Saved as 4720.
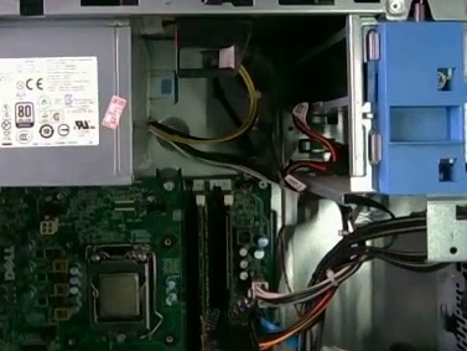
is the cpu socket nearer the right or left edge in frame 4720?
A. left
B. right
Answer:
A. left
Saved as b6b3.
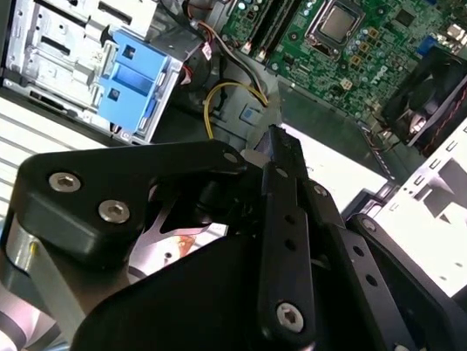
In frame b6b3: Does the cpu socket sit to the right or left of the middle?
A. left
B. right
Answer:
B. right
